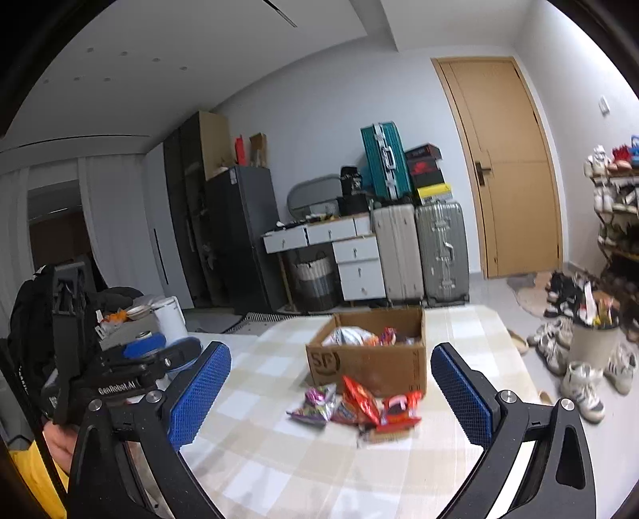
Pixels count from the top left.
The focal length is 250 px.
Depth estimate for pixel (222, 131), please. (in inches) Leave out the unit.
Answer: 106.3
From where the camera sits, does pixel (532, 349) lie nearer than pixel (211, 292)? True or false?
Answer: true
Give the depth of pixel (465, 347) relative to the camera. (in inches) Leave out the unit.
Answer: 19.5
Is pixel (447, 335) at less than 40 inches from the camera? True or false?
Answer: true
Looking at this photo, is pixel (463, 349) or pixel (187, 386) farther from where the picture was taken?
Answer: pixel (463, 349)
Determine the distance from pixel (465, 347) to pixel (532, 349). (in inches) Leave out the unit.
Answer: 38.0
